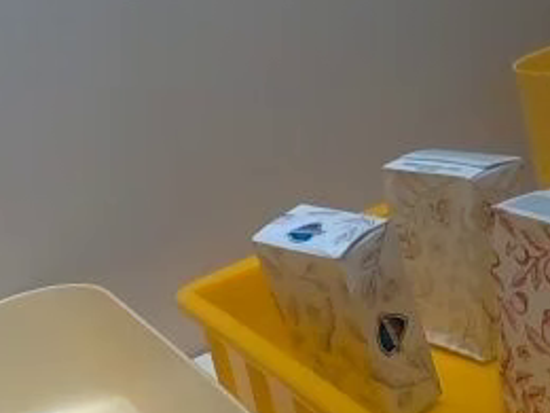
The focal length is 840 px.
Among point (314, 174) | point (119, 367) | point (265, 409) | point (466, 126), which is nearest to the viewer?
point (265, 409)

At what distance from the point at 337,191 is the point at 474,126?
11.3cm

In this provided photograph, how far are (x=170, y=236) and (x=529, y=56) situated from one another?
0.251 m

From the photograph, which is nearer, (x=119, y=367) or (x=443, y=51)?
(x=119, y=367)

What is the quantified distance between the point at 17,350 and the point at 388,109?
278 mm

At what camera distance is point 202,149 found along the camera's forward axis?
50.3 cm

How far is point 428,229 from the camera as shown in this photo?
43.3 centimetres

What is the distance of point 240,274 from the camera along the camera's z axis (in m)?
0.446

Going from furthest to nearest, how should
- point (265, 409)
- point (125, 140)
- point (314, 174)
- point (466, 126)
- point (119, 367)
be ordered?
point (466, 126) > point (314, 174) > point (125, 140) > point (119, 367) > point (265, 409)

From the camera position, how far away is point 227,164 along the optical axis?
0.513m

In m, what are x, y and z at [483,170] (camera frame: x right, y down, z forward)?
(0.097, -0.016, 0.406)

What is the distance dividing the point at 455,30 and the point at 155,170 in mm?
222

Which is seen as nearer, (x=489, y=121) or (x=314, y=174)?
(x=314, y=174)

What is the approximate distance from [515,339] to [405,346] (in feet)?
0.156

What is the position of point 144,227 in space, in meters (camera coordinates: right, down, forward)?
(-0.078, 0.013, 0.495)

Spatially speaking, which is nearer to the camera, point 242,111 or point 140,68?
point 140,68

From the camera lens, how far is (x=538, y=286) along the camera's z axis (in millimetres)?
339

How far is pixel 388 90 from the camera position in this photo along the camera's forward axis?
556 mm

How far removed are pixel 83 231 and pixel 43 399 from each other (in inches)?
3.94

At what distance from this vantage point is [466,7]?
1.876ft

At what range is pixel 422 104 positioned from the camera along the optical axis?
57.0 cm

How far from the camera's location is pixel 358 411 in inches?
11.40

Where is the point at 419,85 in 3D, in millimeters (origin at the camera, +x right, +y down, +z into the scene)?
(93, -76, 567)
